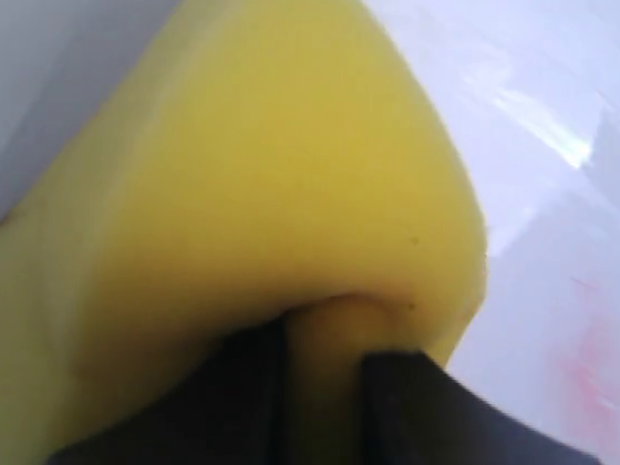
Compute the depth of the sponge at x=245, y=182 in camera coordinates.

Approx. 9.5 cm

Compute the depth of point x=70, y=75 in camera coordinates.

Approx. 11.0 cm

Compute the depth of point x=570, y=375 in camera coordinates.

Approx. 16.0 cm

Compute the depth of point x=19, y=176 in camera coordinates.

Approx. 11.5 cm

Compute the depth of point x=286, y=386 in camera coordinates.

Approx. 8.1 cm

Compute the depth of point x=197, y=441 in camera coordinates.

Approx. 6.3 cm

